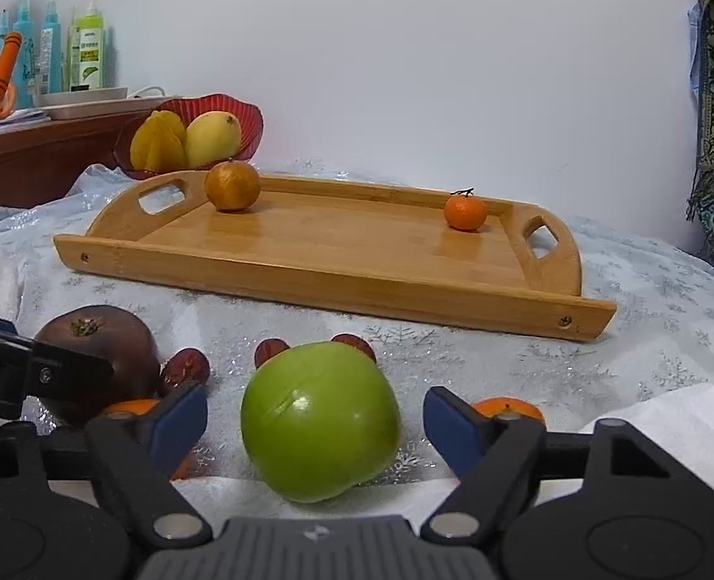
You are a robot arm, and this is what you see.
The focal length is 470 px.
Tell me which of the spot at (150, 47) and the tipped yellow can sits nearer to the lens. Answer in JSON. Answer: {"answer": null}
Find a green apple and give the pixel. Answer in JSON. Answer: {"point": [322, 422]}
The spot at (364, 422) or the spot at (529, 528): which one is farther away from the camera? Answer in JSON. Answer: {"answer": "spot at (364, 422)"}
